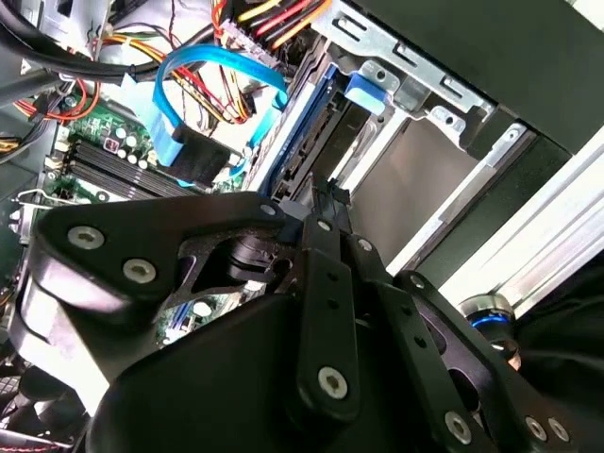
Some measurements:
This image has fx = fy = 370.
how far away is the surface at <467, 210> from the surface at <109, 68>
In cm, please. ~22.4 centimetres
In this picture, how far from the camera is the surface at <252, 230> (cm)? ~10.6 centimetres
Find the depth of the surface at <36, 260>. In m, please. ~0.065 metres
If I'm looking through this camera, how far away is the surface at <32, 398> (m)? ~0.309 metres
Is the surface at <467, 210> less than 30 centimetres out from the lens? Yes
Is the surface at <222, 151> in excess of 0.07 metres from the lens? Yes
